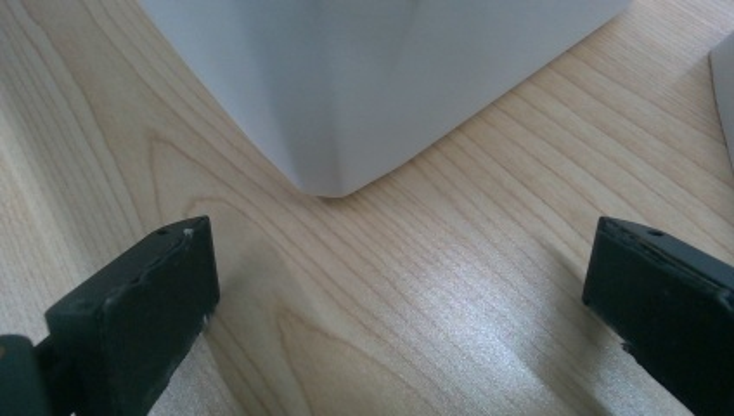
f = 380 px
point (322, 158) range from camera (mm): 76
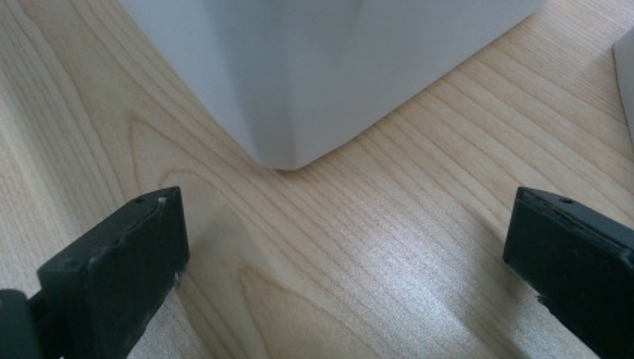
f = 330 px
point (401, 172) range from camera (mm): 110
